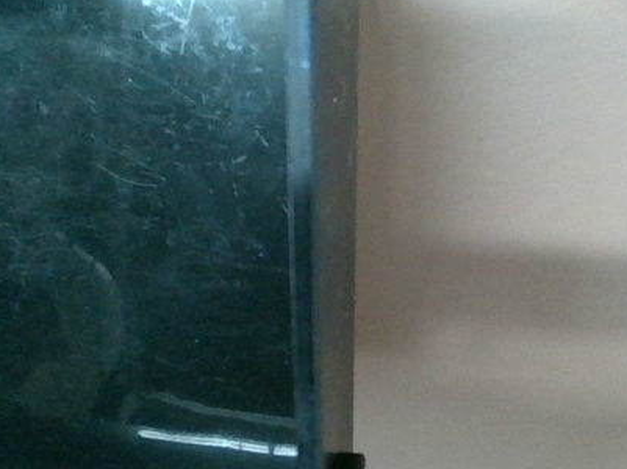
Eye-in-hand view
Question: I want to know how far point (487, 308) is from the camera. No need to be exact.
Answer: 24 cm

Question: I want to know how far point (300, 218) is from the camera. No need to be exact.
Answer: 10 cm

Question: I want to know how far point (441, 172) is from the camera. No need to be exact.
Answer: 24 cm

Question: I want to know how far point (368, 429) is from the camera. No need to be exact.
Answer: 26 cm

